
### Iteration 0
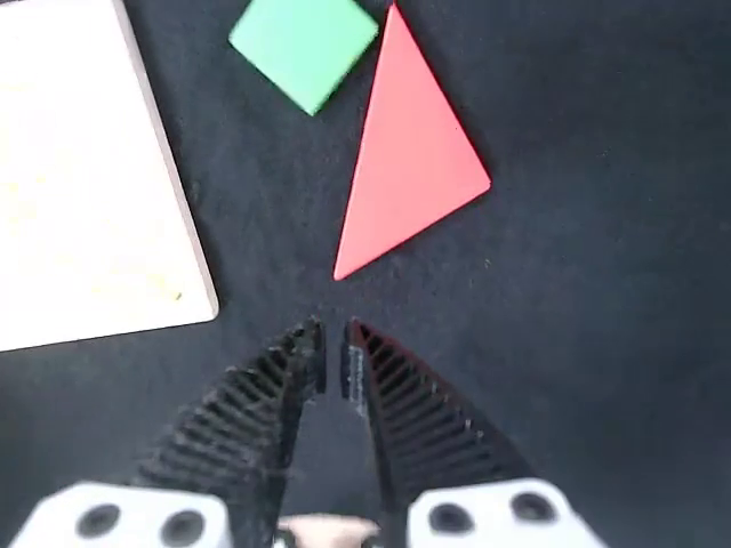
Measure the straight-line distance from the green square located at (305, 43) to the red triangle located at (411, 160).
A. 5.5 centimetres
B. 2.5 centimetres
A. 5.5 centimetres

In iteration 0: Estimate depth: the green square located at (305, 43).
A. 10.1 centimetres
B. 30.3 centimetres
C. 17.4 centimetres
C. 17.4 centimetres


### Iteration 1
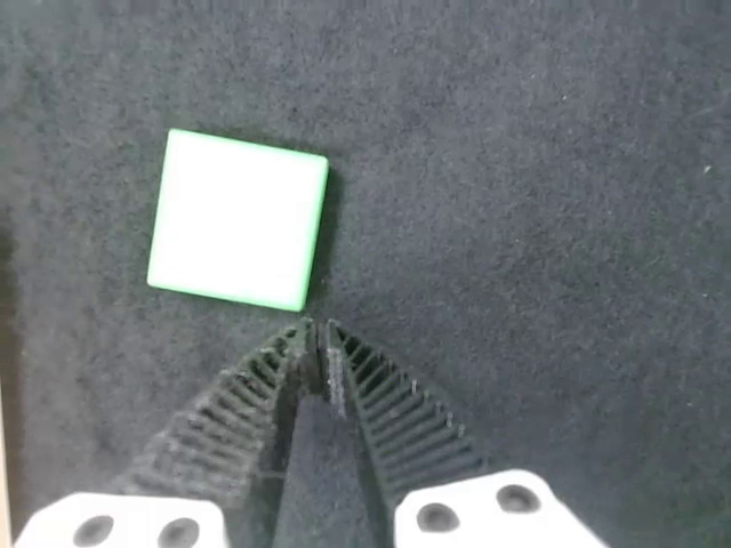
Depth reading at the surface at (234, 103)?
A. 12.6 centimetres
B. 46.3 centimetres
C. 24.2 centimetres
A. 12.6 centimetres

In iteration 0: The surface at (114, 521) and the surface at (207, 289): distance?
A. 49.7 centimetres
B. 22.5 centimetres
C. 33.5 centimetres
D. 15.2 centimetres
D. 15.2 centimetres

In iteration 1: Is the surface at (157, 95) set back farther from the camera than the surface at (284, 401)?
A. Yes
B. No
A. Yes

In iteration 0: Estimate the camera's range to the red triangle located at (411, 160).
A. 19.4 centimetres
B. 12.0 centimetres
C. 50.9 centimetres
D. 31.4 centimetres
A. 19.4 centimetres

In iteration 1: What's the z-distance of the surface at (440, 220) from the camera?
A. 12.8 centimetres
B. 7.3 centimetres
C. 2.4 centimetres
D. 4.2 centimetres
A. 12.8 centimetres

